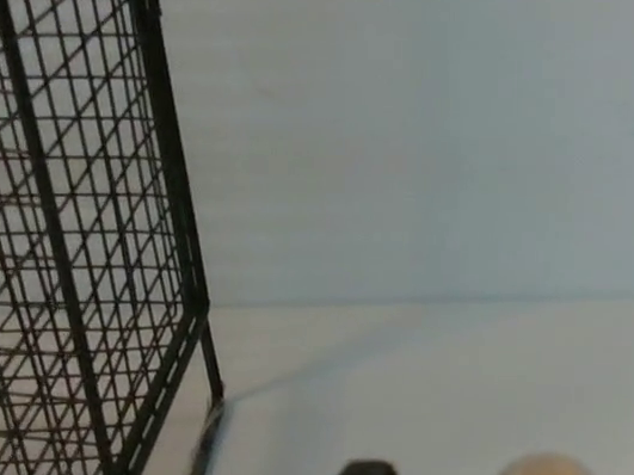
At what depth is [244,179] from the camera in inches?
16.36

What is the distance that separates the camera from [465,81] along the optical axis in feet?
1.26

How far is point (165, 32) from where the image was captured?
1.278 feet

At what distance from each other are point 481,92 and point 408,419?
4.69 inches

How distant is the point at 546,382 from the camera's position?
0.38m

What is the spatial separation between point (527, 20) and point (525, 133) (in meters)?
0.04

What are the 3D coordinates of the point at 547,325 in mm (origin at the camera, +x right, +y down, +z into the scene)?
(89, 34, 415)

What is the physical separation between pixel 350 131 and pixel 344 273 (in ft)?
0.20

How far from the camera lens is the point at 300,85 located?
39.4 cm

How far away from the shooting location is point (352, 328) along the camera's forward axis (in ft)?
1.39

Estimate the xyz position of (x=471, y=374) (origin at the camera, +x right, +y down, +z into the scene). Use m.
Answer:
(0.056, 0.050, 0.393)

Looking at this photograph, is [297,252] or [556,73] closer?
[556,73]

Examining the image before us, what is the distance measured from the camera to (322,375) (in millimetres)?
400

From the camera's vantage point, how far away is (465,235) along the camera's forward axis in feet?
1.36

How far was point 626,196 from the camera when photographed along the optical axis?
1.308 feet

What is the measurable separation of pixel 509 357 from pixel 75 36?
0.19m

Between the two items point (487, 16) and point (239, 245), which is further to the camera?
point (239, 245)

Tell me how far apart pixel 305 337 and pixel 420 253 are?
2.16 inches

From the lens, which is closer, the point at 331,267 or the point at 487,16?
the point at 487,16

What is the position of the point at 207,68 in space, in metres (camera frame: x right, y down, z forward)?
(-0.038, -0.059, 0.395)
